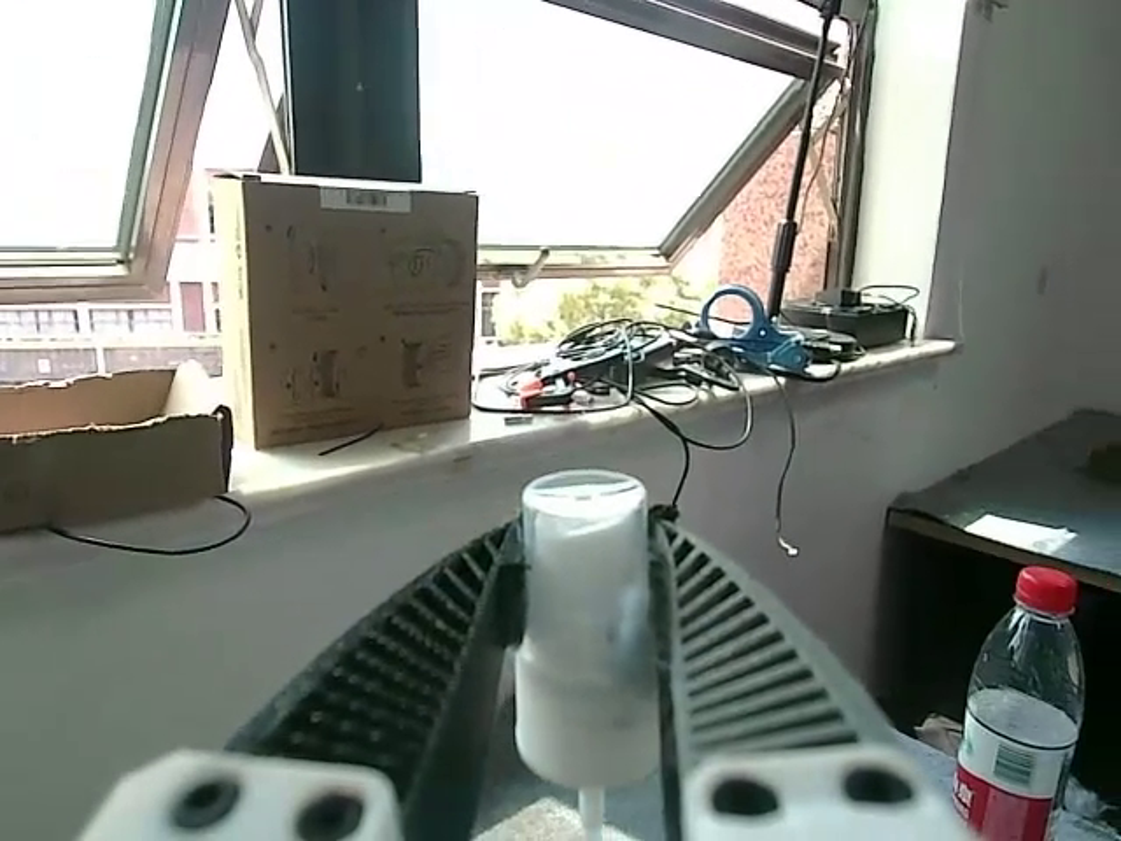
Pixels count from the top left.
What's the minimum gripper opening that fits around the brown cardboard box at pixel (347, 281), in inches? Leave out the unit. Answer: 7.3
